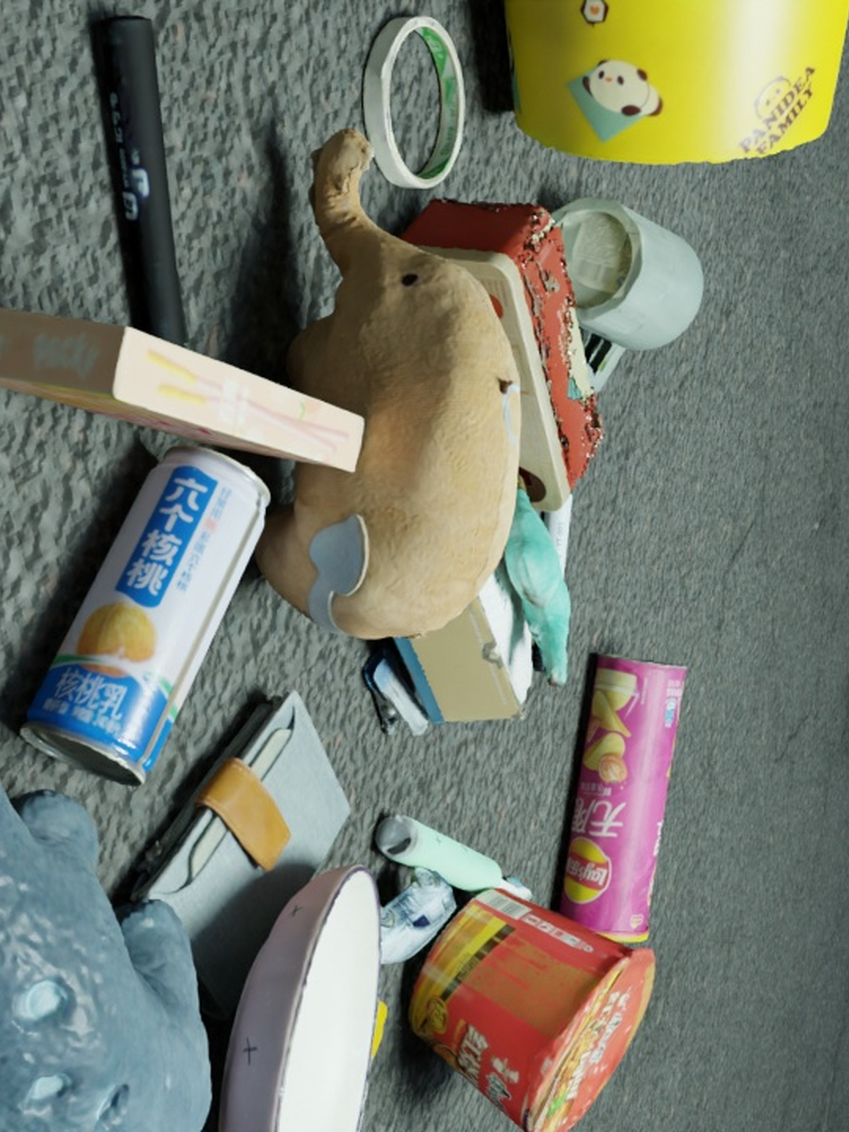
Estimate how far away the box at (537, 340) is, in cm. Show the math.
Endpoints: (435, 198), (577, 480)
Actual size ≈ 17.5 cm
Size in the image = √((577 - 435)² + (480 - 198)²) = 316 px
Focal length ≈ 1440 px
Depth = focal length × actual size / size in the image = 1440 × 17.5 / 316 = 79.7 cm
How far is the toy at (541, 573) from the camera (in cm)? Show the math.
Endpoints: (522, 486), (563, 684)
Actual size ≈ 11.3 cm
Size in the image = √((563 - 522)² + (684 - 486)²) = 202 px
Depth = focal length × actual size / size in the image = 1440 × 11.3 / 202 = 80.6 cm
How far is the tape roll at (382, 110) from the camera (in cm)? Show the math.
Endpoints: (413, 16), (413, 189)
Actual size ≈ 9.1 cm
Size in the image = 189 - 16 = 173 px
Depth = focal length × actual size / size in the image = 1440 × 9.1 / 173 = 75.7 cm
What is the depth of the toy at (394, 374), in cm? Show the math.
Endpoints: (366, 139), (295, 608)
Actual size ≈ 21.3 cm
Size in the image = √((366 - 295)² + (608 - 139)²) = 474 px
Depth = focal length × actual size / size in the image = 1440 × 21.3 / 474 = 64.7 cm
